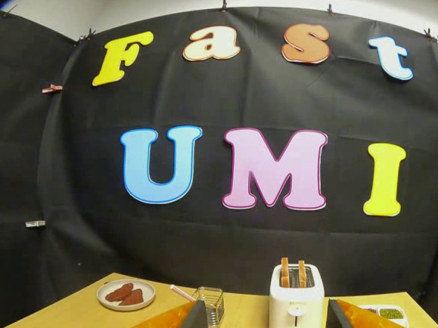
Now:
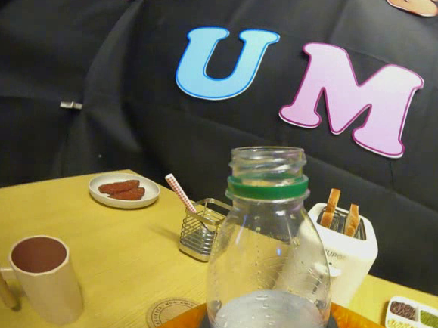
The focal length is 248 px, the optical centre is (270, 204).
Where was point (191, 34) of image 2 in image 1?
[124, 139]
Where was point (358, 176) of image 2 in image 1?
[297, 231]
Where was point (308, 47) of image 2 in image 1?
[228, 136]
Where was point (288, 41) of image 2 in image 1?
[210, 132]
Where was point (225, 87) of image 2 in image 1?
[172, 189]
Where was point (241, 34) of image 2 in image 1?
[168, 133]
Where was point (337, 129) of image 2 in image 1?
[270, 202]
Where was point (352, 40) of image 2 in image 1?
[261, 116]
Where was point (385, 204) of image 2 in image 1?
[324, 244]
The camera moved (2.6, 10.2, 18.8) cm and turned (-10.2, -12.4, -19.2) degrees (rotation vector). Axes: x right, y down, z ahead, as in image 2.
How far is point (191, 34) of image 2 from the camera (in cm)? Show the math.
Match in image 1: (124, 139)
Lens distortion: too large to triangulate
Depth ~ 63.5 cm
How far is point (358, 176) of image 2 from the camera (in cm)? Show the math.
Match in image 1: (297, 231)
Lens distortion: too large to triangulate
Depth ~ 61.4 cm
